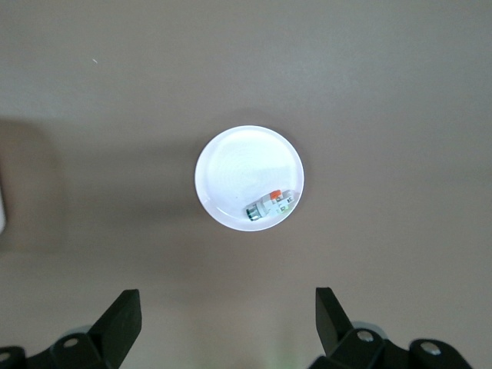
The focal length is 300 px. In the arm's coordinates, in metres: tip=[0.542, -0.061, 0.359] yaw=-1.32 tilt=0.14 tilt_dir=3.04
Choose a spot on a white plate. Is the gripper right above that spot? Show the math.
White plate: at (248, 161)
Spot straight below the gripper: (249, 168)
Offset right in the picture: about -0.002 m
Offset up in the picture: about 0.012 m
Picture right, in the arm's axes = (cos(yaw), sin(yaw)) = (cos(-1.32), sin(-1.32)) = (0.248, -0.969)
Picture up, in the arm's axes = (-sin(yaw), cos(yaw)) = (0.969, 0.248)
Move = offset right * picture right + offset up * picture up = -0.002 * (0.248, -0.969) + 0.012 * (0.969, 0.248) = (0.011, 0.005) m
Goal = tip + move = (0.542, -0.061) + (0.011, 0.005) = (0.553, -0.056) m
Length of the move = sqrt(0.011^2 + 0.005^2) = 0.012 m
Lined up (within 0.02 m)? 0.012 < 0.02, so yes
